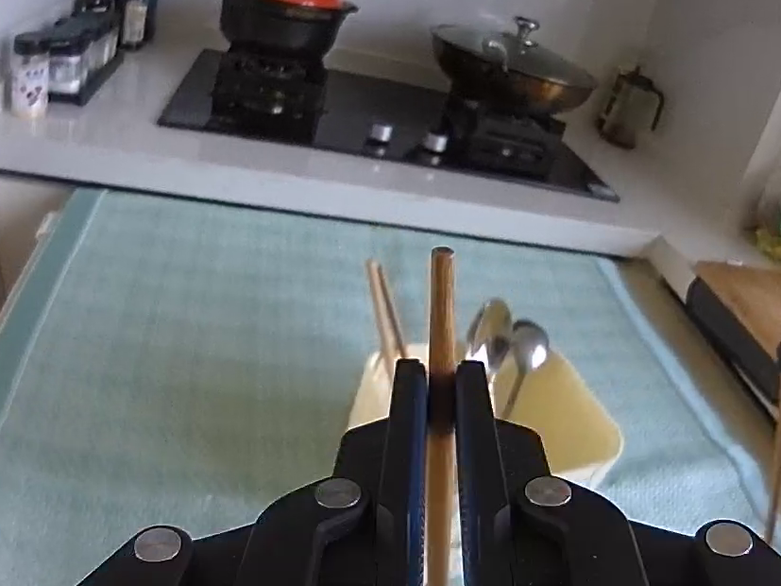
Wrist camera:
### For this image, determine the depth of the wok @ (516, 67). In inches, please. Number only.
35.5

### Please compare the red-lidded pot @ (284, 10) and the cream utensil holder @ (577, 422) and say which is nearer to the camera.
cream utensil holder

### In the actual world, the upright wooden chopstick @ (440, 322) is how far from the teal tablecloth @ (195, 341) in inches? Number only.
17.1

